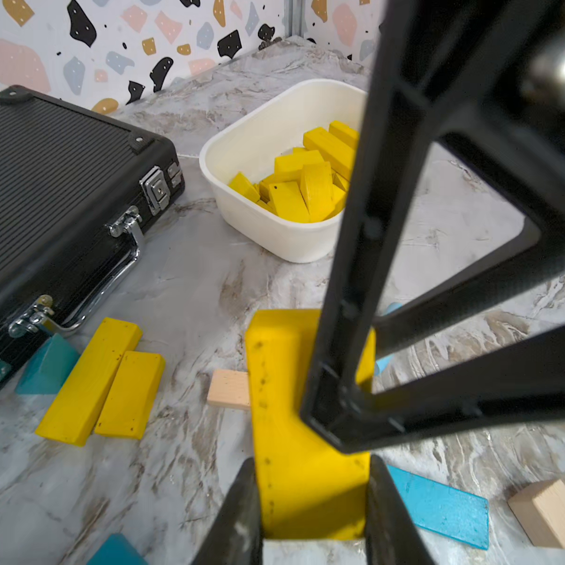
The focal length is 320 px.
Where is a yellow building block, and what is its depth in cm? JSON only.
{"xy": [72, 413], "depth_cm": 22.6}
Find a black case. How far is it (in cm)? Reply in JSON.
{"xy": [16, 203], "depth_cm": 26.2}
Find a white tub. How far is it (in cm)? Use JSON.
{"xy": [245, 148], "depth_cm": 36.5}
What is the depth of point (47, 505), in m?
0.209
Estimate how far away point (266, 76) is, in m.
0.541
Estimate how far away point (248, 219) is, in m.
0.302
